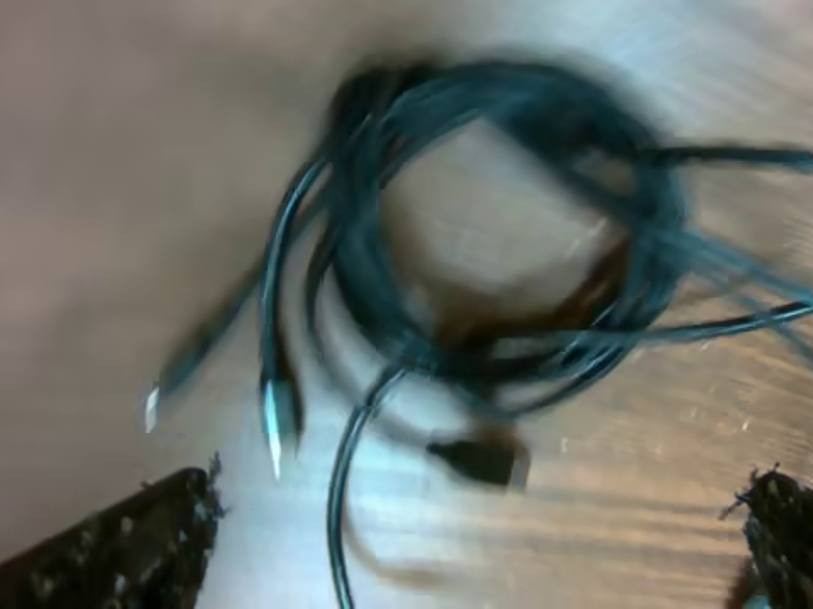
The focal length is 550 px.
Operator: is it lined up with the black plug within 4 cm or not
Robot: No
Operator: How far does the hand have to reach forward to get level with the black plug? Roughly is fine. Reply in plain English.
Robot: Along where the gripper points, the separation between its tips and the black plug is 8 cm.
